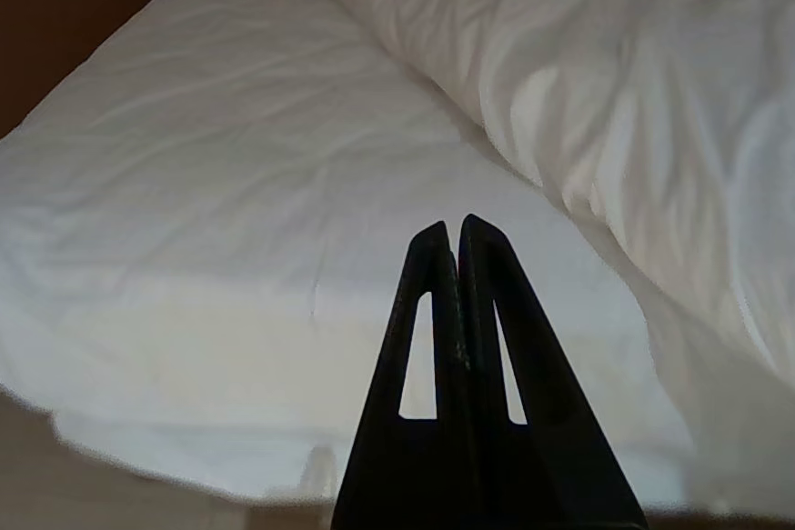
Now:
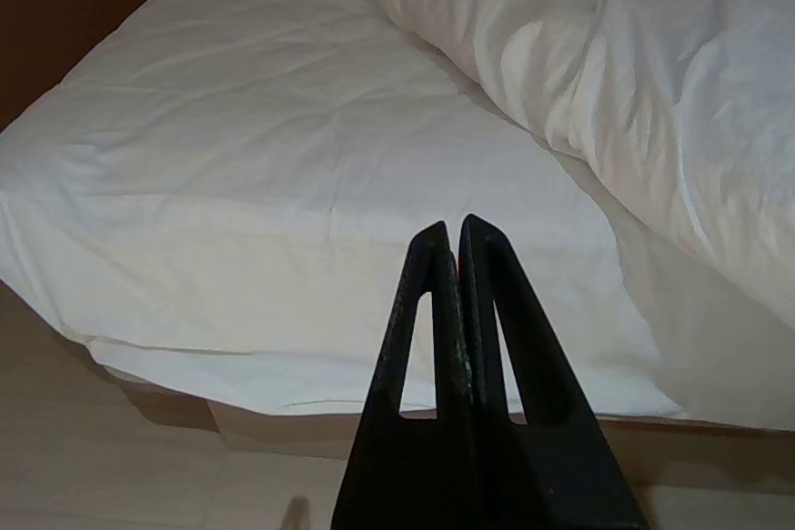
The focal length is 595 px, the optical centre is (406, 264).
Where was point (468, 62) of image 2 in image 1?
[473, 107]
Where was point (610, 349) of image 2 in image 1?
[637, 436]
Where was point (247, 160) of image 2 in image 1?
[221, 225]
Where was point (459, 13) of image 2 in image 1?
[463, 50]
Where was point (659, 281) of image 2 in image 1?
[698, 370]
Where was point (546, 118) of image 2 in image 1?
[564, 180]
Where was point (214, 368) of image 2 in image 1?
[190, 446]
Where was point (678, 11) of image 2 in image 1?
[722, 58]
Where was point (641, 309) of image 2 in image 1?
[675, 398]
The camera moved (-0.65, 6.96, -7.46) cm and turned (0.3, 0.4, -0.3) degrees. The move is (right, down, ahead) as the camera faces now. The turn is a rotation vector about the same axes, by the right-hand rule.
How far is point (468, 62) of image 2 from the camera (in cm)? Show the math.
In image 1: (473, 107)
Lens distortion: small
Without the rotation = (473, 107) rotated by (-0.3, -0.4, 0.3) degrees = (470, 111)
Parallax in y = 111 - 62 = 49 px
Pixels from centre = 111 - 264 = -153 px
Depth = (focal length × move down - pixels from centre × move ahead) / parallax = (595 × 6.96 - (-153) × (-7.46)) / 49 = (4141.2 - 1141.38) / 49 = 2999.82 / 49 = 61.2 cm
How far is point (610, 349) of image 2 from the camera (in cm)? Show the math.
In image 1: (637, 436)
Lens distortion: small
Without the rotation = (637, 436) rotated by (-0.3, -0.4, 0.3) degrees = (632, 440)
Parallax in y = 440 - 349 = 91 px
Pixels from centre = 440 - 264 = 176 px
Depth = (focal length × move down - pixels from centre × move ahead) / parallax = (595 × 6.96 - 176 × (-7.46)) / 91 = (4141.2 - (-1312.96)) / 91 = 5454.16 / 91 = 59.9 cm
